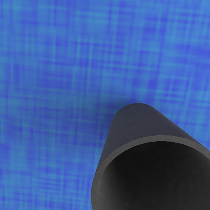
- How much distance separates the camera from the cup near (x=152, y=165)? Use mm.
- About 187 millimetres.
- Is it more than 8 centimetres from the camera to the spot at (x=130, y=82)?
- yep
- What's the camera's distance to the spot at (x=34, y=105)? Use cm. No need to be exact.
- It's 20 centimetres away.
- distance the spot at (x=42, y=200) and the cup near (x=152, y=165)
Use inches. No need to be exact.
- It comes to 5 inches.
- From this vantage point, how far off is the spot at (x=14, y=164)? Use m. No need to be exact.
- Its depth is about 0.22 metres.
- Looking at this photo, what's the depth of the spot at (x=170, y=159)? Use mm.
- Its depth is about 176 millimetres.
